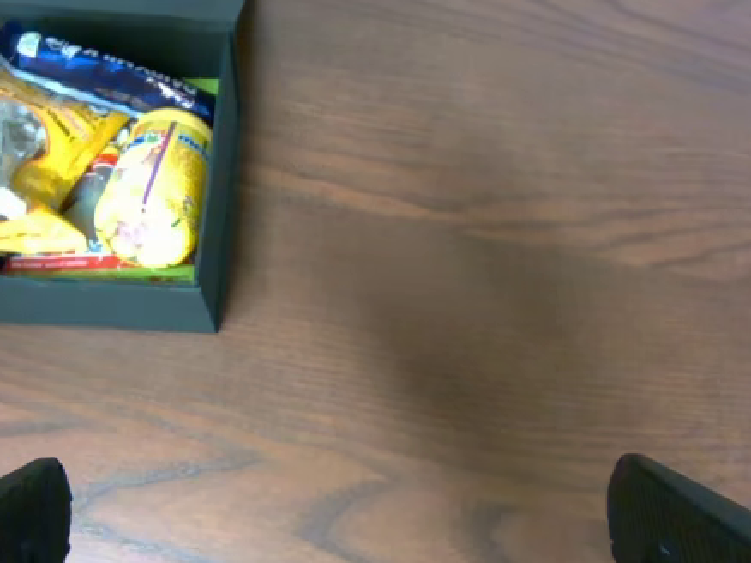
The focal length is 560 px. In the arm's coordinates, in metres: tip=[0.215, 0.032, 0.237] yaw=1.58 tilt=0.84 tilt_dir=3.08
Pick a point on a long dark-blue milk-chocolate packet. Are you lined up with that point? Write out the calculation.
Long dark-blue milk-chocolate packet: pixel (98, 78)
Spot straight below the gripper: (299, 527)
Offset right in the image ≈ -0.138 m
Offset up in the image ≈ 0.262 m
Image right, in the arm's axes = (cos(yaw), sin(yaw)) = (cos(1.58), sin(1.58)) = (-0.009, 1.000)
Image up, in the arm's axes = (-sin(yaw), cos(yaw)) = (-1.000, -0.009)
Move = offset right · image right + offset up · image up = -0.138 · (-0.009, 1.000) + 0.262 · (-1.000, -0.009) = (-0.261, -0.140) m
Goal = tip + move = (0.215, 0.032) + (-0.261, -0.140) = (-0.046, -0.108) m
Length of the move = √((-0.261)² + (-0.140)²) = 0.296 m
Lined up (within 0.02 m)? 0.296 ≥ 0.02, so no
